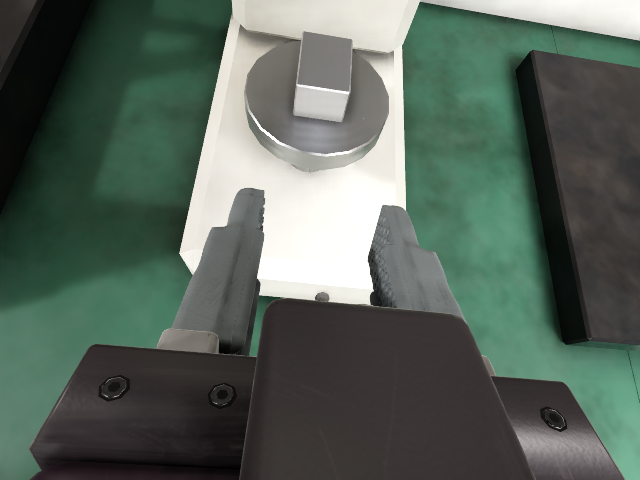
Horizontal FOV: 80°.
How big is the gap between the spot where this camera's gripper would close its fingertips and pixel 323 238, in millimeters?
170

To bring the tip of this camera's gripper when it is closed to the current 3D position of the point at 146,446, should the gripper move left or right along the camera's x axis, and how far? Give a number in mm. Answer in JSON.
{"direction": "left", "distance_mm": 26}

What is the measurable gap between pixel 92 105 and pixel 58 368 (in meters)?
0.30

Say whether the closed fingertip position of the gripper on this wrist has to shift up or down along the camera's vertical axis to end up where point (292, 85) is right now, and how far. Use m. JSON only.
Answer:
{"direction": "up", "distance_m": 0.109}

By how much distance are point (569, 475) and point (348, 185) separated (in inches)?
11.90

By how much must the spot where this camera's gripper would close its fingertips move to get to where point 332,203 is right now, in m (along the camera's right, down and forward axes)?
(0.012, -0.027, 0.184)

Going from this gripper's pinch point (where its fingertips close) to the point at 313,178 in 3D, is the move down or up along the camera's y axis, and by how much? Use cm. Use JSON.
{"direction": "up", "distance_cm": 5.1}

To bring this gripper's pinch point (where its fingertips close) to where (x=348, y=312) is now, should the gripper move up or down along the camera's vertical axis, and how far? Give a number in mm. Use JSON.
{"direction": "down", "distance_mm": 16}

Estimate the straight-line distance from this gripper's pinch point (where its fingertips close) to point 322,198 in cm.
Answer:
18.7

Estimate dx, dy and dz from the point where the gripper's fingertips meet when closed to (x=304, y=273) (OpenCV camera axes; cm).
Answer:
(-1.3, 3.4, 16.5)

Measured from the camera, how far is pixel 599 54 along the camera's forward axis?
609 millimetres

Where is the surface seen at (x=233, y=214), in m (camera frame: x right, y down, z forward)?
(-0.030, -0.009, 0.130)

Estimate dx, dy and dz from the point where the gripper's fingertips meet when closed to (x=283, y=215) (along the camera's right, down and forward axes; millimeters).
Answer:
(-32, -15, 173)

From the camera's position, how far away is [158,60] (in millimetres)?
488

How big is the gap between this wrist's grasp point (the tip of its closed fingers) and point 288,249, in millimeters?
165

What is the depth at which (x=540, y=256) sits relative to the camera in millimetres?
455

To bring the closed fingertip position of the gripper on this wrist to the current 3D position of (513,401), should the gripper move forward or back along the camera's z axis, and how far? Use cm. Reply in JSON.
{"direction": "back", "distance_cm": 8.5}

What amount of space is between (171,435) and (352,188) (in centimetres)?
30.7

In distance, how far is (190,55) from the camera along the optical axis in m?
0.50

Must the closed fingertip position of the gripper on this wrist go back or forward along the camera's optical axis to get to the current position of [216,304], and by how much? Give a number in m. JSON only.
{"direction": "back", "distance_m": 0.064}
